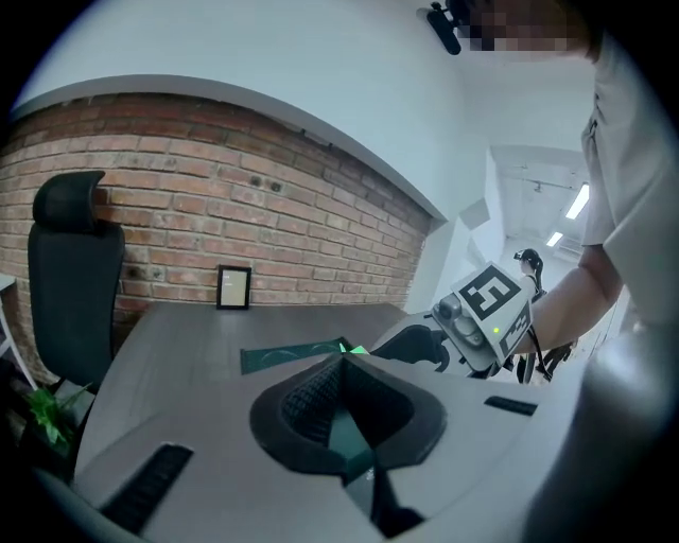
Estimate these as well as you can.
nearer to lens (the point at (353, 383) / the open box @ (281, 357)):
point at (353, 383)
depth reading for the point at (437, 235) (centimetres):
104
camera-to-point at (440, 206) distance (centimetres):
86
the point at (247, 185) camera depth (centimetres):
44
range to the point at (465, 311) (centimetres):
15
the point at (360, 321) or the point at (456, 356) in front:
point at (456, 356)
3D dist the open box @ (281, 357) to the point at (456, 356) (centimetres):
29
